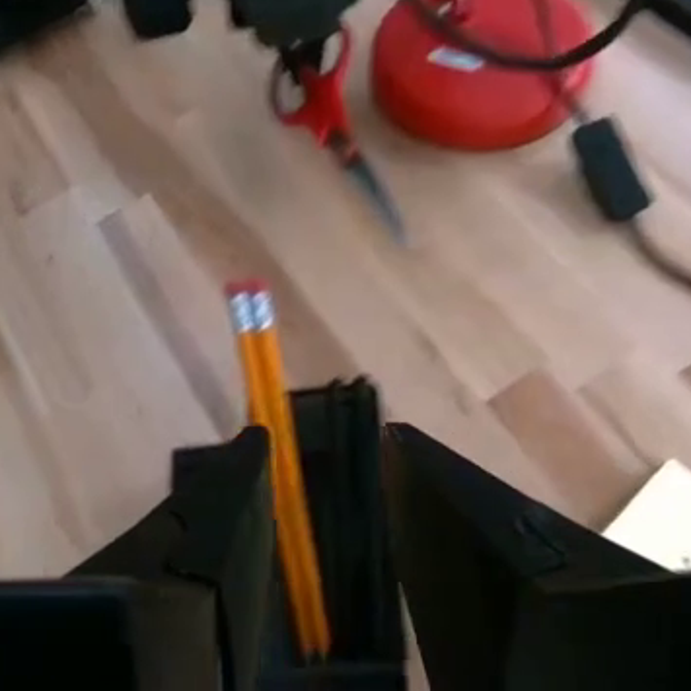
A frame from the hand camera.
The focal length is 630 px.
fingertip closer (the white printed label at x=444, y=55 or the pencil at x=242, y=304) ... The pencil
distance from fingertips to the red-handled scissors at x=320, y=109 ... 0.358 m
